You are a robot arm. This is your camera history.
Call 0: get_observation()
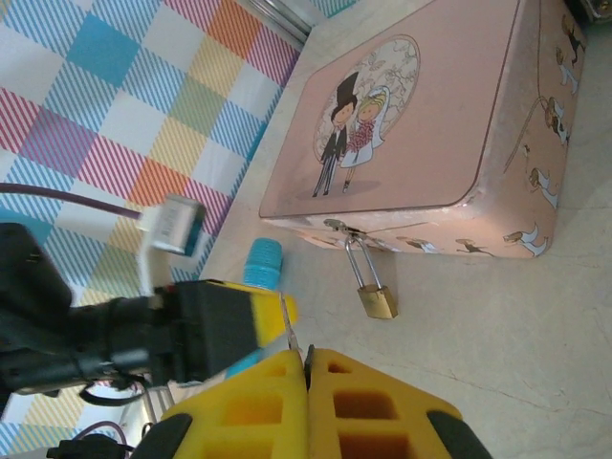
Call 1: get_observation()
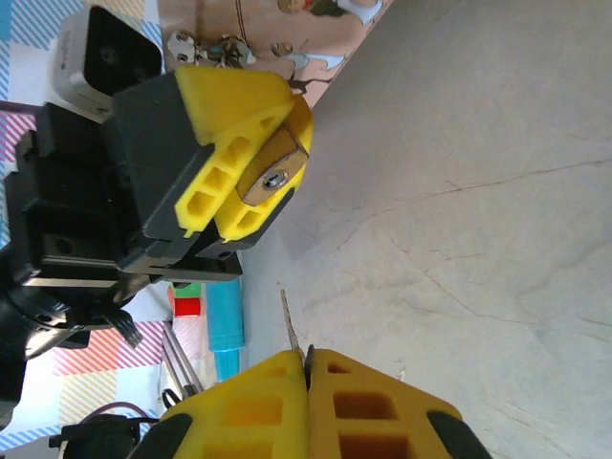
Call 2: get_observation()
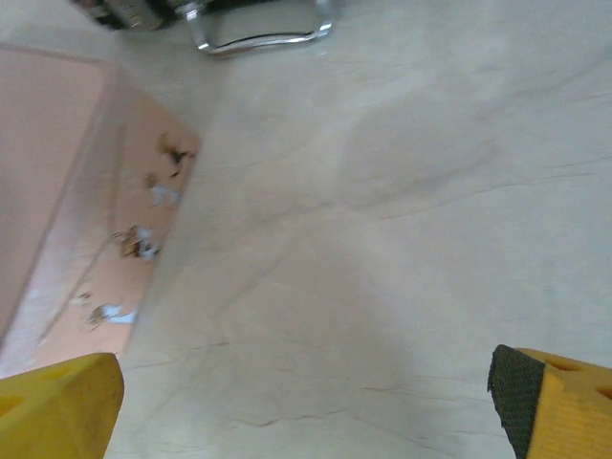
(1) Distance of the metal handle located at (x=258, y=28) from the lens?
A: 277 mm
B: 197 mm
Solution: A
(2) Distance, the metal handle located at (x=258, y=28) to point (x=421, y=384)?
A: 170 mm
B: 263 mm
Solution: B
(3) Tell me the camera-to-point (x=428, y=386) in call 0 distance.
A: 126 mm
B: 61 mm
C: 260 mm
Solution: C
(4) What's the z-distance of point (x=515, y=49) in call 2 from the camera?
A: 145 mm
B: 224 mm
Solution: B
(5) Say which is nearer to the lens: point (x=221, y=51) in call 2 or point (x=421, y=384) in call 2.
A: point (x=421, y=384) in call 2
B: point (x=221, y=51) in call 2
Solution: A
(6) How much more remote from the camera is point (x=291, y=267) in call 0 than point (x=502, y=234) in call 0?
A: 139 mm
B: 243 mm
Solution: B
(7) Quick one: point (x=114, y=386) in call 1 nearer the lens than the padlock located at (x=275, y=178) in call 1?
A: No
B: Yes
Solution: A
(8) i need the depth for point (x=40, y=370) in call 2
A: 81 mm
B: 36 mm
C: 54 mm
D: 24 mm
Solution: A
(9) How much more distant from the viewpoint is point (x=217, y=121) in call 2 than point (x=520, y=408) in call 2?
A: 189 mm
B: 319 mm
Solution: A
